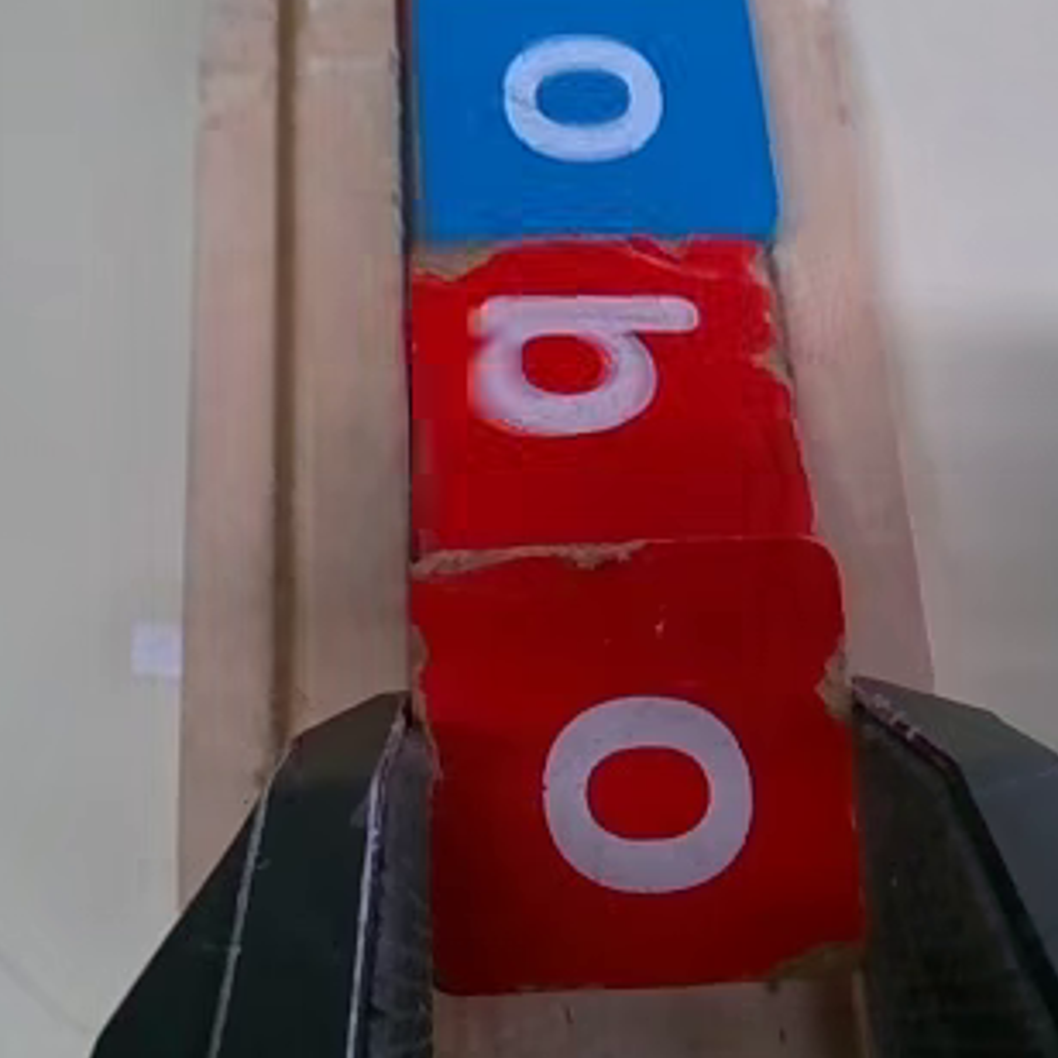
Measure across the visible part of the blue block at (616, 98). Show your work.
Actual size ≈ 3.1 cm
Opposite edges: (413, 103), (760, 96)
Size in pixels = sqrt((760 - 413)^2 + (103 - 96)^2) = 347 px
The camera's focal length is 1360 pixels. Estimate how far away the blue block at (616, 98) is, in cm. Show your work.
Depth = focal length * actual size / size in pixels = 1360 * 3.1 / 347 = 12.1 cm
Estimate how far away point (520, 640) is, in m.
0.097
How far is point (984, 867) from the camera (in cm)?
7.1
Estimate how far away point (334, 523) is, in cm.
11.5
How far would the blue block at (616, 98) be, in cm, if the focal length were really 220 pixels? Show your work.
Depth = focal length * actual size / size in pixels = 220 * 3.1 / 347 = 2.0 cm
